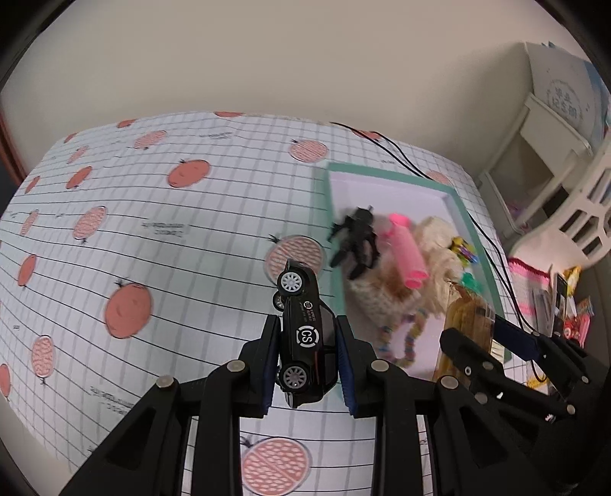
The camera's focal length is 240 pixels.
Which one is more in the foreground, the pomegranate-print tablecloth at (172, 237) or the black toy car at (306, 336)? the black toy car
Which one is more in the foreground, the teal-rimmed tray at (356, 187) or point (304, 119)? the teal-rimmed tray at (356, 187)
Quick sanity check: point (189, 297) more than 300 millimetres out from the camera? no
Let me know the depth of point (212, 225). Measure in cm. 26.4 centimetres
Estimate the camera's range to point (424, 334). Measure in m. 0.228 metres
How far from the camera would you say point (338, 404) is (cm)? 18.6 centimetres
